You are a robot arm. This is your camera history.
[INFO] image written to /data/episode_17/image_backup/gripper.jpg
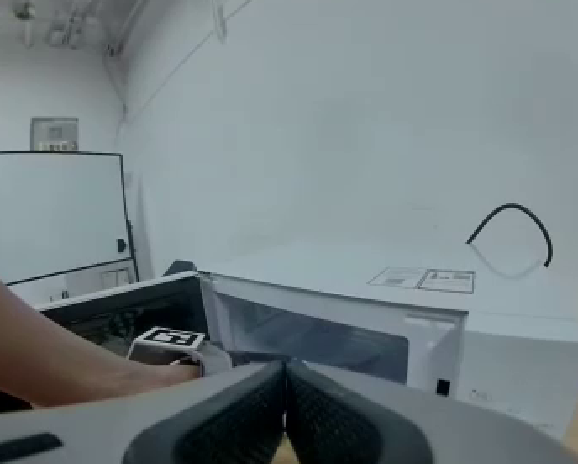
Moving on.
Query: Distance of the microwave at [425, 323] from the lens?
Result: 164 mm
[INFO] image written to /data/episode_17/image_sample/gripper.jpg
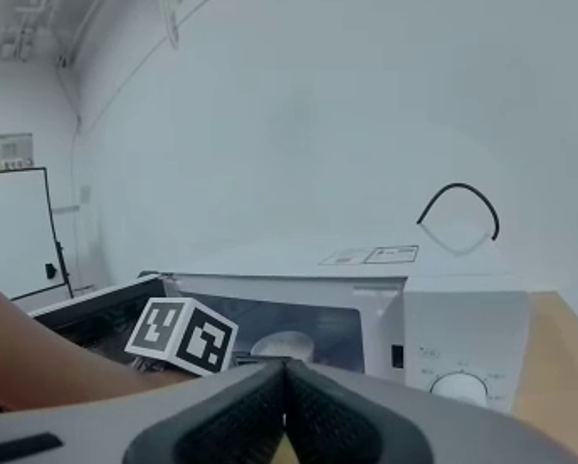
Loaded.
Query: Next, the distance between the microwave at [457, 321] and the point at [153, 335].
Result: 244 mm
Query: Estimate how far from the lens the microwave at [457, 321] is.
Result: 133 mm
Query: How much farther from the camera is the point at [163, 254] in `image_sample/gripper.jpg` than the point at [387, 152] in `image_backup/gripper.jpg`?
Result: 660 mm
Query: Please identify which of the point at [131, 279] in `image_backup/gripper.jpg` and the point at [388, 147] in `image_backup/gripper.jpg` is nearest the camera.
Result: the point at [388, 147] in `image_backup/gripper.jpg`
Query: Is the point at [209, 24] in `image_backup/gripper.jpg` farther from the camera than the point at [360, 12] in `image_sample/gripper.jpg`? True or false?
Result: true
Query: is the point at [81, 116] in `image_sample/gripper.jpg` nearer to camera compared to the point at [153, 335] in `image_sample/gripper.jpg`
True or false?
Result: false
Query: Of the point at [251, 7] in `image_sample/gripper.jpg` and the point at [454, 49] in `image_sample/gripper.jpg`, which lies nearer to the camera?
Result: the point at [454, 49] in `image_sample/gripper.jpg`
